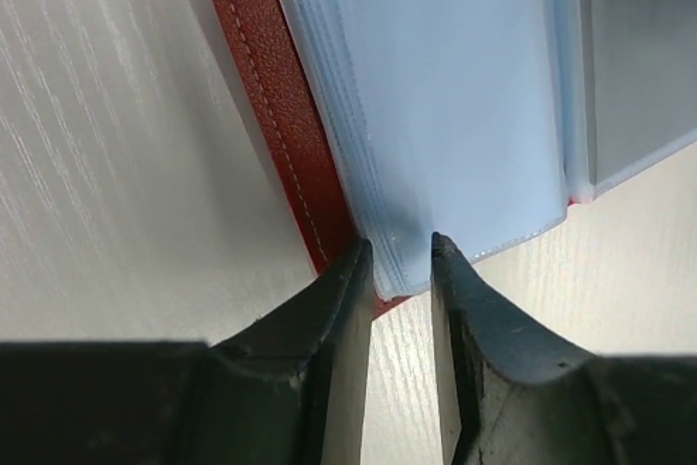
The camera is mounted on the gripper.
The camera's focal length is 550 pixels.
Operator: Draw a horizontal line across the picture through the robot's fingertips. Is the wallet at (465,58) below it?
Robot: No
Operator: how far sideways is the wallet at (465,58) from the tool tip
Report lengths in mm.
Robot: Right by 16 mm
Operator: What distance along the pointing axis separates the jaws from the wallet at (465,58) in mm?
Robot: About 30 mm
